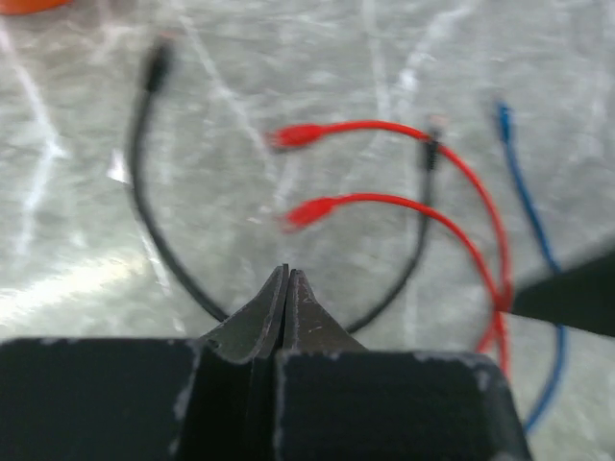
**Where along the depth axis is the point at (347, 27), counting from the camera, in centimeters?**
30.0 cm

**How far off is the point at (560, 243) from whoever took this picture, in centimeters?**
34.5 cm

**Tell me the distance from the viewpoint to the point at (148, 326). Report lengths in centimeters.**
23.4 cm

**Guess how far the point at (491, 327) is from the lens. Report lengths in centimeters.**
31.1 cm

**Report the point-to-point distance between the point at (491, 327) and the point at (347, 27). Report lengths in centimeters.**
27.3 cm

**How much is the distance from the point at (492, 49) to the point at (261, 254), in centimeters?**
28.7 cm

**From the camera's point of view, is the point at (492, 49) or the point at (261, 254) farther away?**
the point at (492, 49)

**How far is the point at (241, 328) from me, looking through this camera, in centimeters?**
8.6 cm

